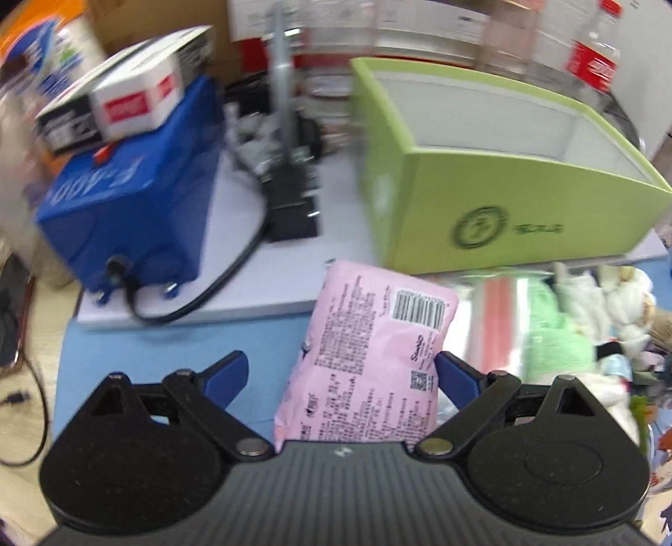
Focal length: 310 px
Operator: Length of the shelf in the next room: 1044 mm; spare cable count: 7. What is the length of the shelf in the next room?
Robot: 1044 mm
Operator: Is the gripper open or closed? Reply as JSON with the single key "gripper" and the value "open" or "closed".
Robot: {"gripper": "open"}
Operator: The green box at 524,210 further away than the spot at pixel 340,416?
Robot: Yes
Operator: How far is the pink soft packet at 370,357 from where the picture was taken, in metres?
Robot: 0.140 m
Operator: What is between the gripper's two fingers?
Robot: a pink soft packet
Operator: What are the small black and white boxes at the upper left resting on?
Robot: the blue machine
